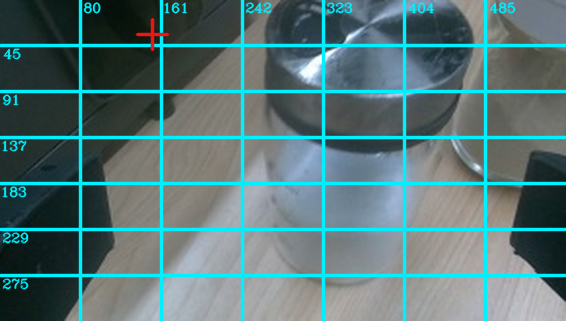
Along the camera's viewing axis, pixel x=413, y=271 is 199 mm out.
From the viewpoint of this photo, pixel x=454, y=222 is 215 mm away.
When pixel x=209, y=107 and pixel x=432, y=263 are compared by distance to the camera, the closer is pixel x=432, y=263.
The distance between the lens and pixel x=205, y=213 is 222 mm.
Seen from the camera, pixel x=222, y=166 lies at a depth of 241 mm.
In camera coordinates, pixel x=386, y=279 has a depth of 197 mm.
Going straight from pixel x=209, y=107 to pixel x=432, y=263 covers 160 mm.
